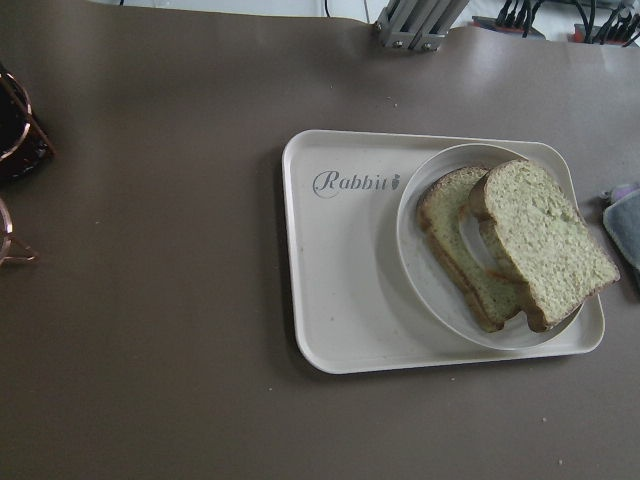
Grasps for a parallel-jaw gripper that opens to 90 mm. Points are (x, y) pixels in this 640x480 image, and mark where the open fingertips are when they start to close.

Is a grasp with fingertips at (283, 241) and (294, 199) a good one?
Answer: No

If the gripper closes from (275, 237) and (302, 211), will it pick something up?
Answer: No

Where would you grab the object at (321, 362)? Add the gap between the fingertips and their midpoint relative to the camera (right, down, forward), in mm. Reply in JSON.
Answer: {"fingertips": [[273, 246], [308, 245]], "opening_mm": 31, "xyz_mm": [-26, 3, 406]}

